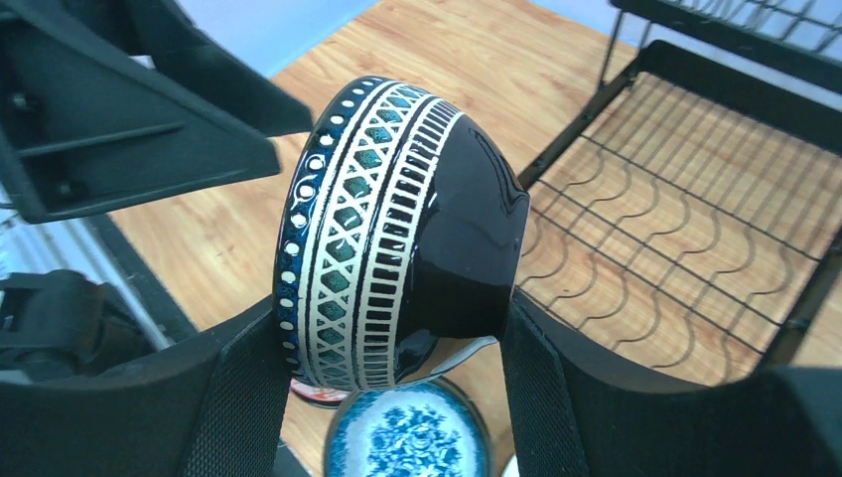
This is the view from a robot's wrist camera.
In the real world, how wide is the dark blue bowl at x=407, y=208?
My estimate is 0.070 meters.
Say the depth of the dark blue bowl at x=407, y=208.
0.108 meters, roughly.
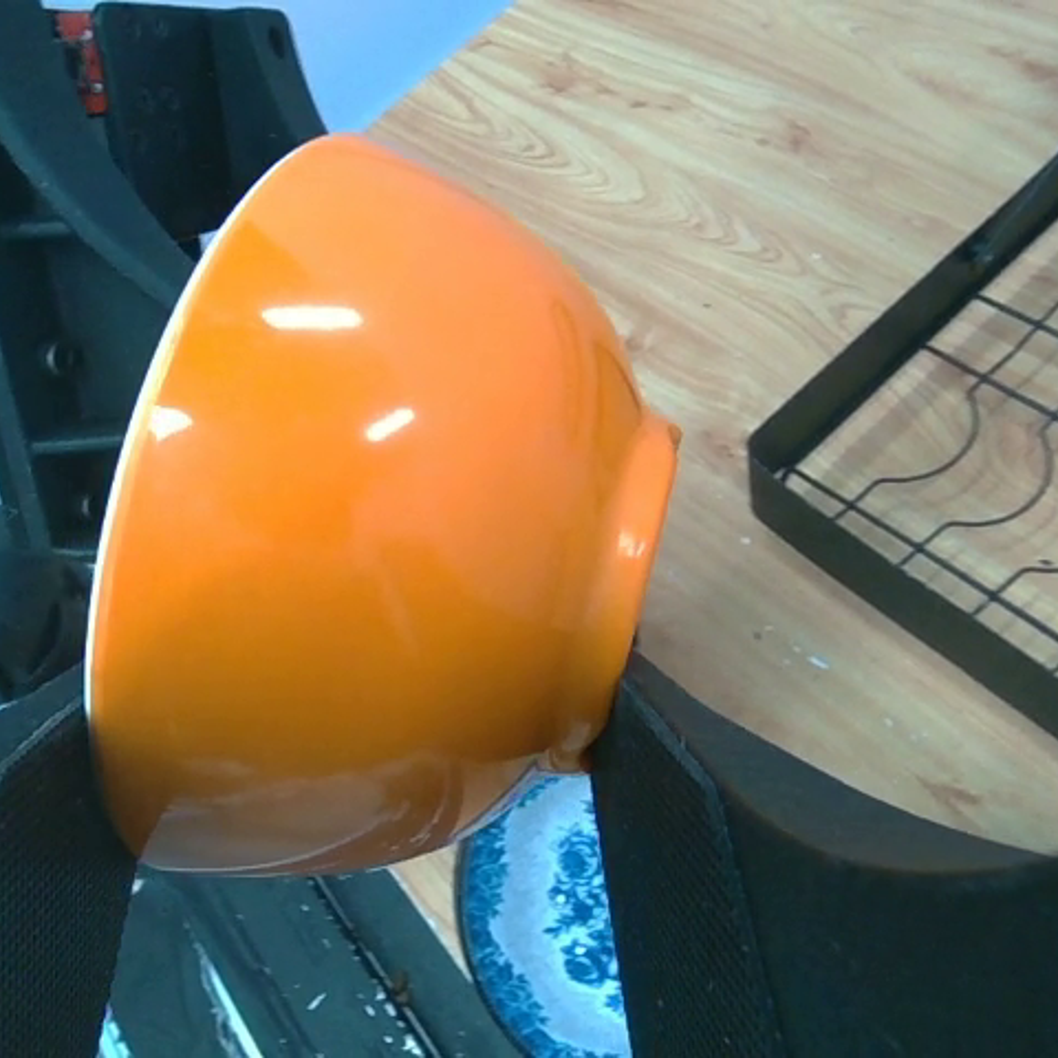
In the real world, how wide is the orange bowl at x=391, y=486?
My estimate is 0.063 meters.
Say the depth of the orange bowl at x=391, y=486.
0.102 meters, roughly.
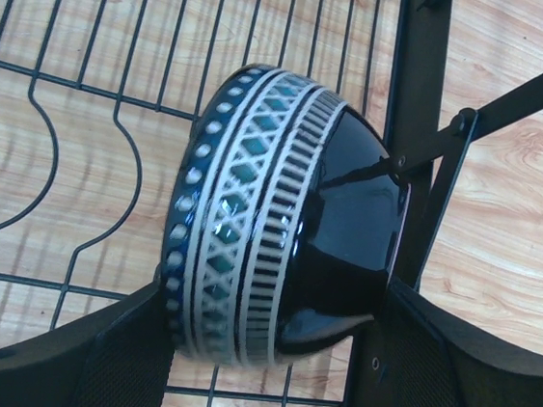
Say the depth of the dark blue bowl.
0.100 meters, roughly.
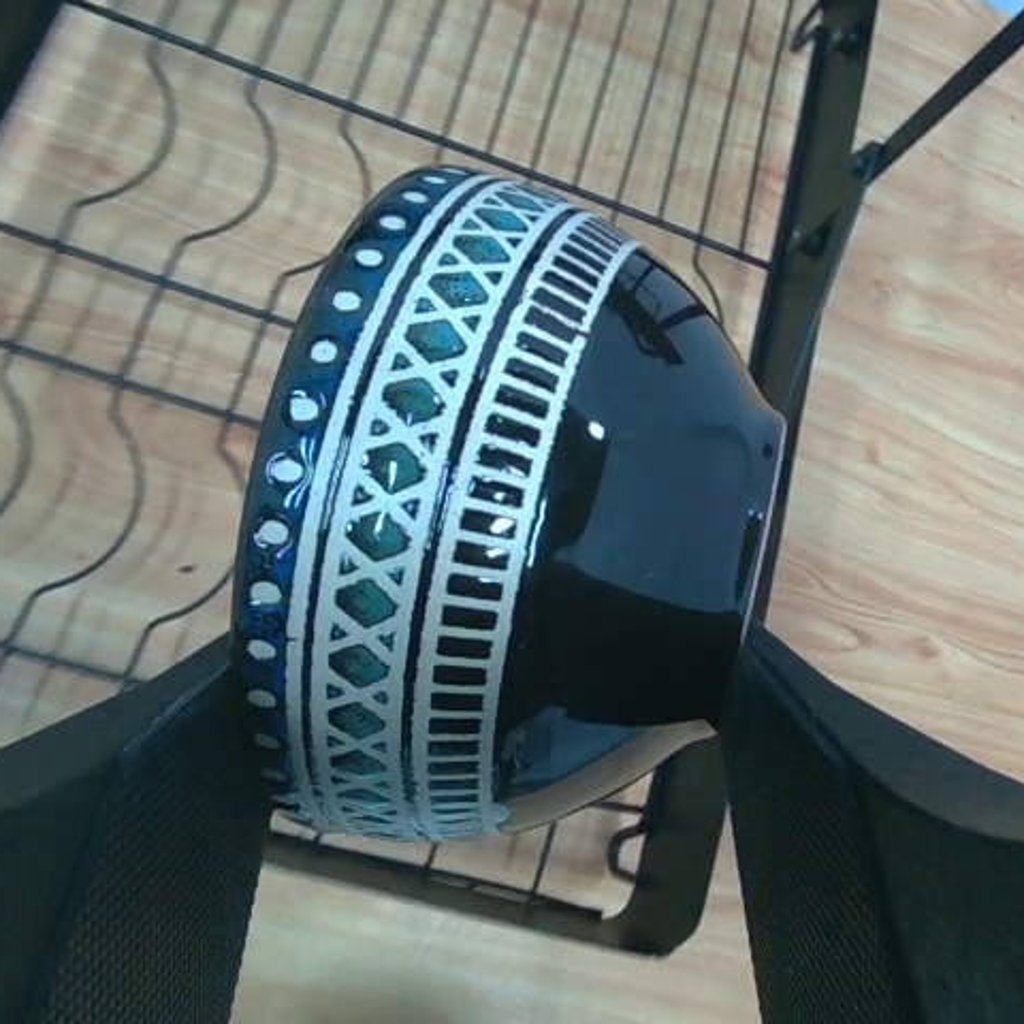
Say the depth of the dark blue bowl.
0.107 meters, roughly.
